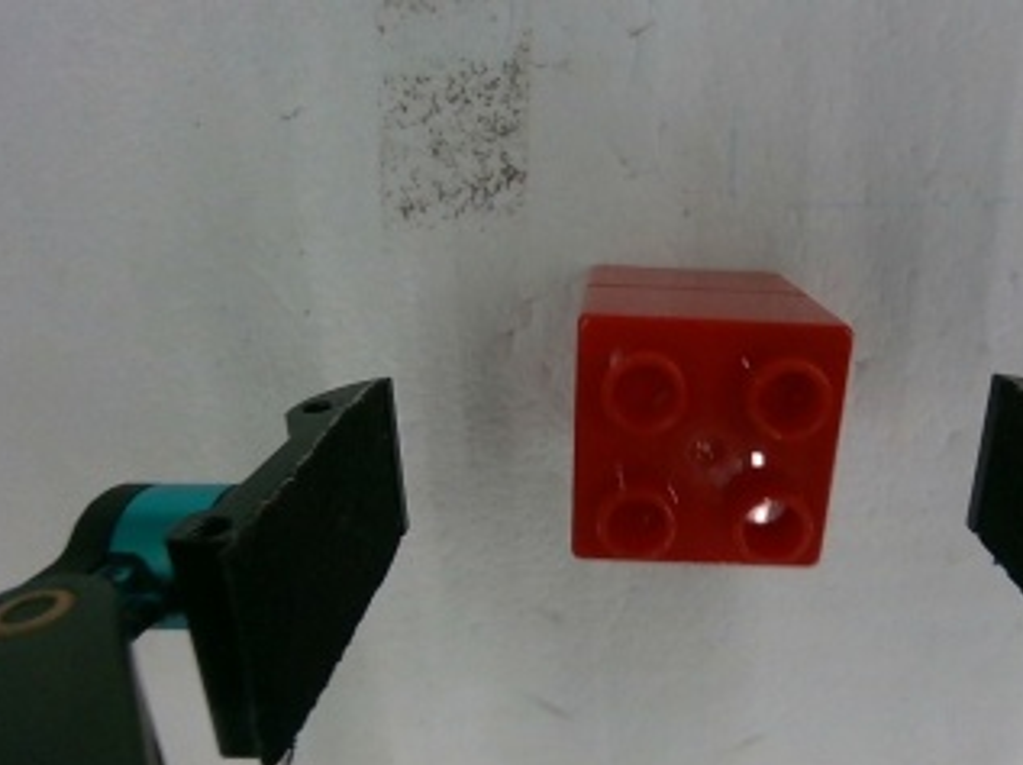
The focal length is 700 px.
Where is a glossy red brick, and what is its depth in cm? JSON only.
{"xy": [711, 424], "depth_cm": 8.2}
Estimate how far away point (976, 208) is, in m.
0.116
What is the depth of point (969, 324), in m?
0.122
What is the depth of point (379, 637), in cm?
14.3
